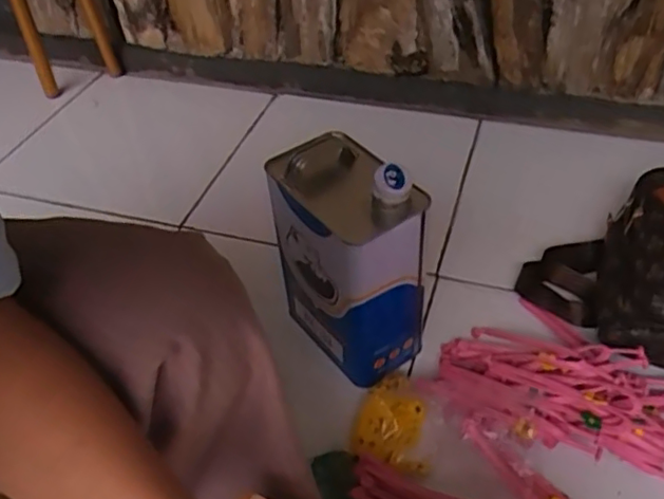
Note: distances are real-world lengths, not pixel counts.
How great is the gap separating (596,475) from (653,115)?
23.68 inches

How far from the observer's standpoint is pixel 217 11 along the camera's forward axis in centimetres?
110.4

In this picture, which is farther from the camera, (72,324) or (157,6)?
(157,6)

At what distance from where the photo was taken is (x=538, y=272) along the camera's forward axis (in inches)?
31.93

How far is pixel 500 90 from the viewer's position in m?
1.025

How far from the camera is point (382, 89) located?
42.91 inches

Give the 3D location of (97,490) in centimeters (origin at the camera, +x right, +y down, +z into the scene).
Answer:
(-10.5, 10.8, 28.3)

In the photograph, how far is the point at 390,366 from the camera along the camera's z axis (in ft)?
2.351

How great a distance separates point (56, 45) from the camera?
1212 millimetres

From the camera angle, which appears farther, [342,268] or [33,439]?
[342,268]

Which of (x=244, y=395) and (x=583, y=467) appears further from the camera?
(x=583, y=467)

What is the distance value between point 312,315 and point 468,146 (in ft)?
1.652

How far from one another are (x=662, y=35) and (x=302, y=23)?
57.1cm

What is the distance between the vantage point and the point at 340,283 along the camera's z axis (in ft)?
2.061

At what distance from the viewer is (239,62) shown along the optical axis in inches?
45.32

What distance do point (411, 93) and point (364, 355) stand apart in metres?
0.555

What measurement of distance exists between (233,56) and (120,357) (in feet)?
3.046

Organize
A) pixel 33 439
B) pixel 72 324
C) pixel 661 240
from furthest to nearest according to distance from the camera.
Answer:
pixel 661 240, pixel 72 324, pixel 33 439

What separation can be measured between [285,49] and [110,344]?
35.02 inches

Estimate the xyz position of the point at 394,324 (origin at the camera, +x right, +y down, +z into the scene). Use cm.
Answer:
(6.9, 8.2, 68.4)

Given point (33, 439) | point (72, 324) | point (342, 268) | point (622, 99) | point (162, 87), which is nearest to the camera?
point (33, 439)

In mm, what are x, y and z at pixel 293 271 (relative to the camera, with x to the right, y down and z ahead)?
(-43, 25, 717)

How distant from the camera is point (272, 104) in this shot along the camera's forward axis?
1171mm
